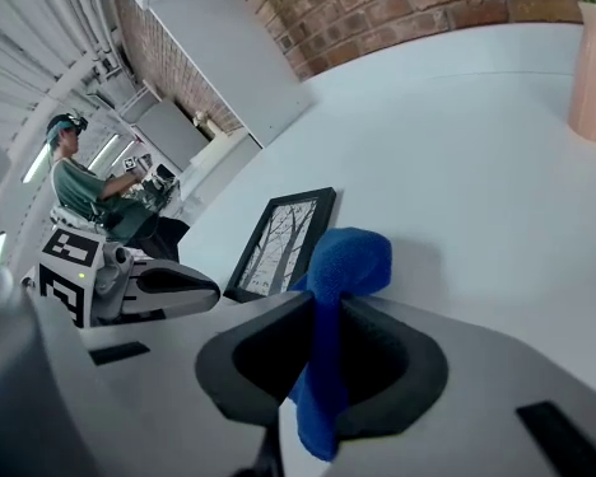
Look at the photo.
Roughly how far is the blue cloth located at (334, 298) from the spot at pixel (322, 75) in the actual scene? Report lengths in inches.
22.4
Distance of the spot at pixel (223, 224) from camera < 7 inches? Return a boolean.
False
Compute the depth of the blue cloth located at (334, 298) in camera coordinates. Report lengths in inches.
4.1
